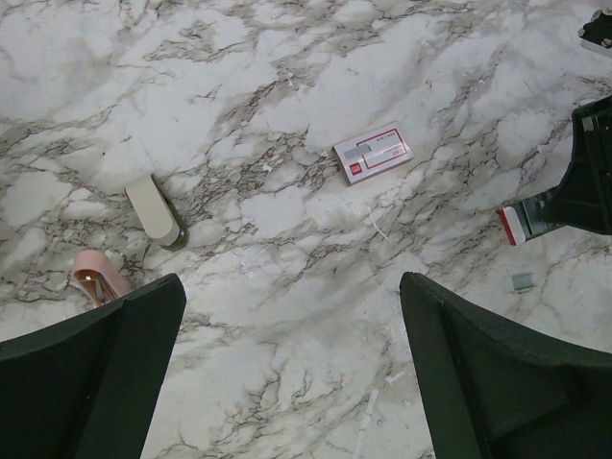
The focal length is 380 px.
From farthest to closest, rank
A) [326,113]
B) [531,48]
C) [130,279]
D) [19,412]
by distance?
[531,48] > [326,113] > [130,279] > [19,412]

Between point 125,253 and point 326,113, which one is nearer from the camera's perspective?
point 125,253

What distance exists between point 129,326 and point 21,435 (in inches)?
1.51

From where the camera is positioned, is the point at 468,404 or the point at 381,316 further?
the point at 381,316

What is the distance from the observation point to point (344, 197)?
1.156ft

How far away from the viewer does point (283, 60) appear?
363 mm

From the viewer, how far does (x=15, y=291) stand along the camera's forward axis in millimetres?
311

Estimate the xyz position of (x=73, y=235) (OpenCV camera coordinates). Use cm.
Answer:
(-19.9, 0.5, 32.2)

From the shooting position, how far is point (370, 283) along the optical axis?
1.131ft

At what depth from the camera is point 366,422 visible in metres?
0.329

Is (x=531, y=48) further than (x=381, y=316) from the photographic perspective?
Yes

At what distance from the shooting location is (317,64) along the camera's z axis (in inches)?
14.41

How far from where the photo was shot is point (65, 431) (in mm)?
76

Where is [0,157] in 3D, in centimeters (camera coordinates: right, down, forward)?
(-26.2, -6.2, 32.4)

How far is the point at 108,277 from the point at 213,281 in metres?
0.087

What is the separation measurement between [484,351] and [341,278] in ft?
0.861

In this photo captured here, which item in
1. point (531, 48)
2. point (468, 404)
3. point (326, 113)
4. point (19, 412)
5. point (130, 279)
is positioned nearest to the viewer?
point (19, 412)

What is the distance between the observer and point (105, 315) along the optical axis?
97 mm

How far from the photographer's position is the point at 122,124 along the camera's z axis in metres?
0.338

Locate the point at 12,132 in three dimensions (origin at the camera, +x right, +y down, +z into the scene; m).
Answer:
(-0.255, -0.085, 0.327)

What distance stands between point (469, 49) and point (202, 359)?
0.399 metres

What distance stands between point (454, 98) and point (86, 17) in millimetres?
358

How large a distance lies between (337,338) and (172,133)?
237 mm
